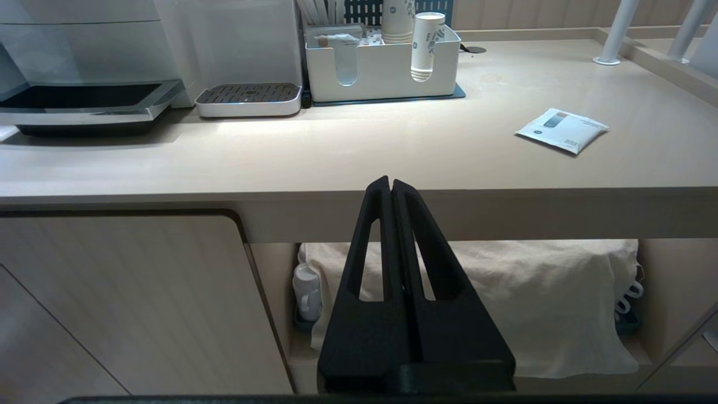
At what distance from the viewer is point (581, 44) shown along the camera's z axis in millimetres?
952

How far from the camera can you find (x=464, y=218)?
511 mm

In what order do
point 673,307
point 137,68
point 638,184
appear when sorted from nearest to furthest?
point 638,184, point 137,68, point 673,307

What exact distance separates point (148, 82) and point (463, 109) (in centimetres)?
57.1

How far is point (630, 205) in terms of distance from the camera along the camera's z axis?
0.49 meters

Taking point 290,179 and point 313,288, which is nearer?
point 290,179

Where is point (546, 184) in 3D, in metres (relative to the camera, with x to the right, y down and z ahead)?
(0.246, -0.032, 0.484)

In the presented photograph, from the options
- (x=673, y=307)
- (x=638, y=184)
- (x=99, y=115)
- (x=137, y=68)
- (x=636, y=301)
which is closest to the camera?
(x=638, y=184)

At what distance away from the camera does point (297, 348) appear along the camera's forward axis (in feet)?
2.75

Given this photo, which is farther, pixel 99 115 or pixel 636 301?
pixel 636 301

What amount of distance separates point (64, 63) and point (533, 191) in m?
0.79

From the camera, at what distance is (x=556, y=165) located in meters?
0.52

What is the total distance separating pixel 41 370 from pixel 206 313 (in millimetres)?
507

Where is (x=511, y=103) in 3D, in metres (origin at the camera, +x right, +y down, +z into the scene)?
(0.280, -0.194, 0.679)

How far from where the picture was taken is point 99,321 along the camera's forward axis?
2.308ft

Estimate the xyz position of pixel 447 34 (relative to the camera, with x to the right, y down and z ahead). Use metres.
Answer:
(0.164, -0.325, 0.684)

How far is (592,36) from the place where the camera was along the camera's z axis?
0.97 m

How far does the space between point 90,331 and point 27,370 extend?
264 mm

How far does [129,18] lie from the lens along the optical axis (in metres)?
0.59

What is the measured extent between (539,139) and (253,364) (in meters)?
0.70

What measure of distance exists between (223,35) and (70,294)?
53.5cm

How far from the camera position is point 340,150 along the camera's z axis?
567 mm

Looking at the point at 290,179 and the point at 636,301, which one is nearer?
the point at 290,179
